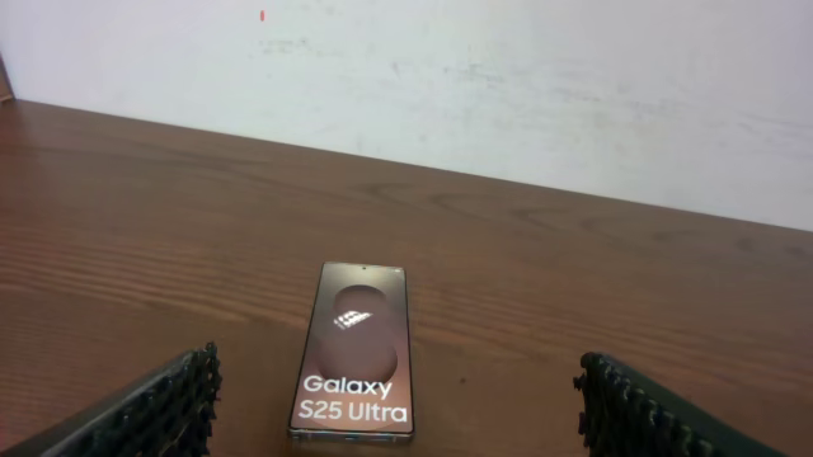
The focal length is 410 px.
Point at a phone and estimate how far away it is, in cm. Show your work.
Pixel: (353, 381)
Edges: (304, 350), (409, 354)
Apparent size = √((409 - 304)² + (354 - 350)²) = 105 px
Physical size ≈ 7.4 cm
Distance = focal length × physical size / apparent size = 410 × 7.4 / 105 = 28.9 cm
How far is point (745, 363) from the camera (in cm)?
36.6
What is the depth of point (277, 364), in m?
0.284
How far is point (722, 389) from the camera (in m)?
0.336
